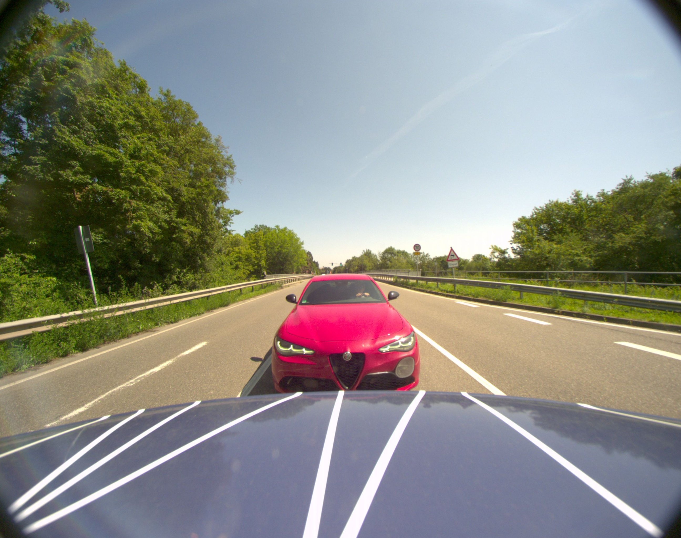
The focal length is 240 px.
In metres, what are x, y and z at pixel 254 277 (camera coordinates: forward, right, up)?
(56.96, -20.72, -1.35)

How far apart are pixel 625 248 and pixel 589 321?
1612 cm

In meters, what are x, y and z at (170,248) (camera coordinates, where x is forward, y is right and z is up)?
(12.37, -8.89, 1.20)

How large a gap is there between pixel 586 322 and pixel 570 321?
0.36m

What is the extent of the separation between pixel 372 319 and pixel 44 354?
617 cm

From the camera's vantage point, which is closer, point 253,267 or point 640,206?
point 640,206

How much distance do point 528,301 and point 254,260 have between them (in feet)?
179

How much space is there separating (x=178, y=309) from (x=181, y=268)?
22.4 ft

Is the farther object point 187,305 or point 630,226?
point 630,226

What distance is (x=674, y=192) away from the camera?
15.8 metres

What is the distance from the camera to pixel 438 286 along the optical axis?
15.4 meters

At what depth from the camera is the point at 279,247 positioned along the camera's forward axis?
67126 mm

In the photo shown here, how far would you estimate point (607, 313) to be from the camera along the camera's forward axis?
22.7 feet

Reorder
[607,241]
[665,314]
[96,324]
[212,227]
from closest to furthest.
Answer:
[96,324]
[665,314]
[212,227]
[607,241]

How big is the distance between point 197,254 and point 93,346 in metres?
10.2

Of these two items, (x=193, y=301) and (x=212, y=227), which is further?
(x=212, y=227)

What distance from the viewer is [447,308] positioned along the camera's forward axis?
30.8ft

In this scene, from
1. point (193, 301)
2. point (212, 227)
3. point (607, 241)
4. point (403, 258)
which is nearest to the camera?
point (193, 301)

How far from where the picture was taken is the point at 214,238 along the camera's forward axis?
14152 mm

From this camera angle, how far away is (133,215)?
7747mm

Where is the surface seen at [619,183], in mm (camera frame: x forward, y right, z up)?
(21740, 25278, 7971)

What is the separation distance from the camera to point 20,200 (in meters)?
7.26

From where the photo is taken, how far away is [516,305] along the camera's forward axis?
8.92m
